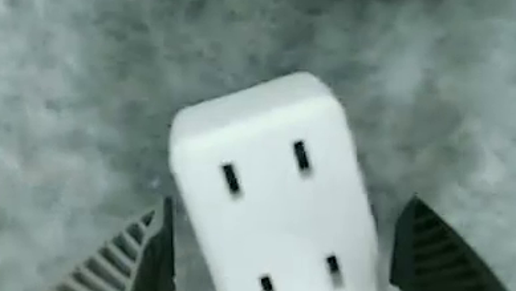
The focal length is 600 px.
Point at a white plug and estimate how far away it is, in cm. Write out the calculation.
Pixel: (263, 156)
Opposite edges: (204, 255), (368, 203)
Span in pixels = sqrt((368 - 204)^2 + (255 - 203)^2) = 172 px
Actual span ≈ 2.9 cm
Distance = focal length * actual span / span in pixels = 600 * 2.9 / 172 = 10.1 cm
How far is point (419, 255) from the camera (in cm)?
10.0
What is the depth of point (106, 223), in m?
0.123
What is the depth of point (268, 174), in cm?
9.7
